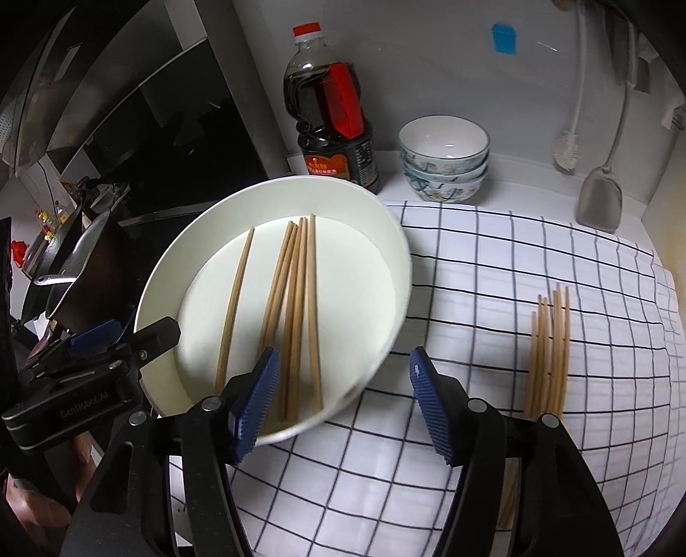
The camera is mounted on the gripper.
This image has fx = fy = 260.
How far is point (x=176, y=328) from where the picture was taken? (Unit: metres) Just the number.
0.139
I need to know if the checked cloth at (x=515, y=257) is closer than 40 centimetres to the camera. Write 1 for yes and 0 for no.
1
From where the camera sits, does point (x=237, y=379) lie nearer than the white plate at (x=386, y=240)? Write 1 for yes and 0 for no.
1
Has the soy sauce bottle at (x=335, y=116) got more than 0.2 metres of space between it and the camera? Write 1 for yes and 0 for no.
1
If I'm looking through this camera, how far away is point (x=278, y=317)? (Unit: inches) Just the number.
10.2
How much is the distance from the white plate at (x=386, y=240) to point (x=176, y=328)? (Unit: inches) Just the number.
7.6
